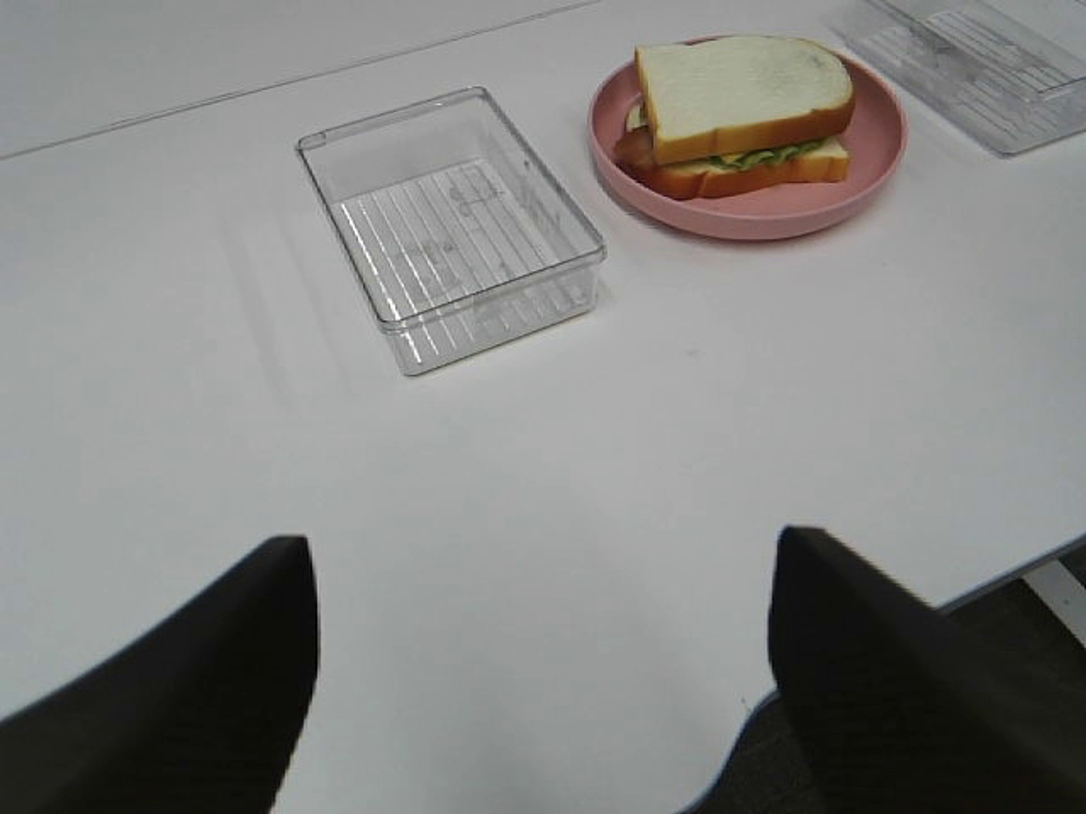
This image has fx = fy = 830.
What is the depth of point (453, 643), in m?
0.369
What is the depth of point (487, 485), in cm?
42.2
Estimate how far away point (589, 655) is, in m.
0.363
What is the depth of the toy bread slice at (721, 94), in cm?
54.0
